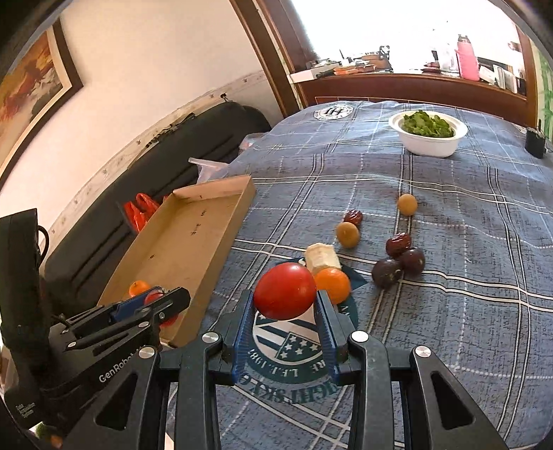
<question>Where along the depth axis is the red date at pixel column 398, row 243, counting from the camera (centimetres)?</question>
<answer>Roughly 18.9 centimetres from the viewpoint.</answer>
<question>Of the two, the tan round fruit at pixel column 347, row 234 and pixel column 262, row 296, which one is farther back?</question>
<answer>The tan round fruit at pixel column 347, row 234 is deeper.</answer>
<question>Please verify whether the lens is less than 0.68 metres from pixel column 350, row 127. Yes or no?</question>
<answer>yes</answer>
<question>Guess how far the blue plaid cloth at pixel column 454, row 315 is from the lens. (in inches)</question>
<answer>Roughly 5.0 inches.</answer>
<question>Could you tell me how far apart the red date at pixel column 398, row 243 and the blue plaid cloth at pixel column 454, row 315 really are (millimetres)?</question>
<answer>91 millimetres or so.</answer>
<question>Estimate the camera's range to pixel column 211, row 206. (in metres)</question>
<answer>It's roughly 0.404 metres from the lens.</answer>
